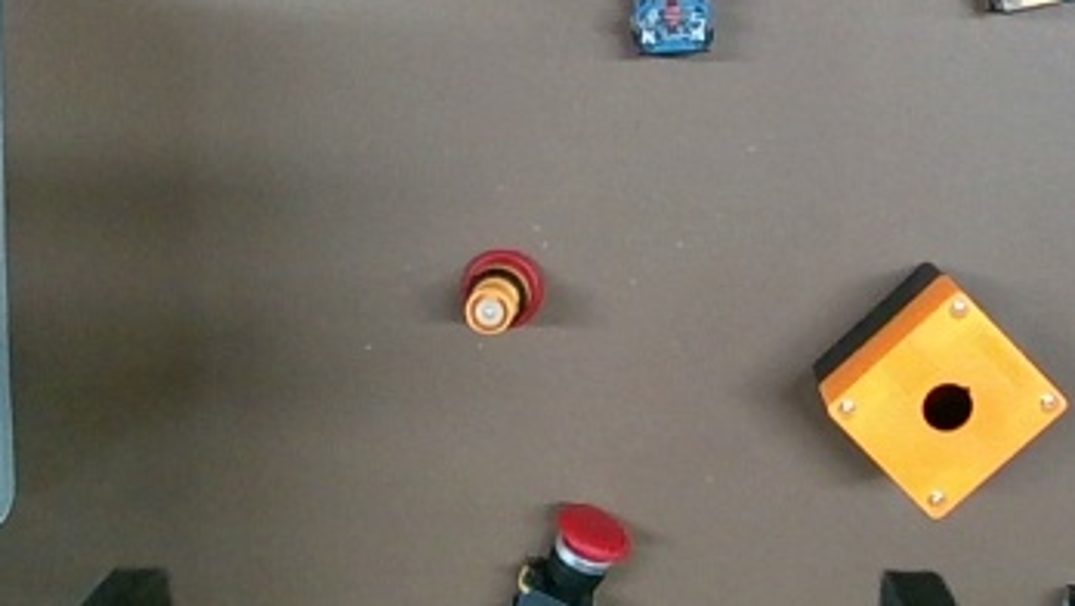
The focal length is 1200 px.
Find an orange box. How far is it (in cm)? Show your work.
Position in the image: (931, 388)
Edge pixels: (872, 454), (999, 327)
Apparent span = √((999 - 872)² + (454 - 327)²) = 180 px
True span ≈ 7.6 cm
Depth = focal length × true span / apparent span = 1200 × 7.6 / 180 = 50.7 cm
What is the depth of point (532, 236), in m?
0.566
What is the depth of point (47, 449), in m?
0.593
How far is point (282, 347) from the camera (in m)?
0.580
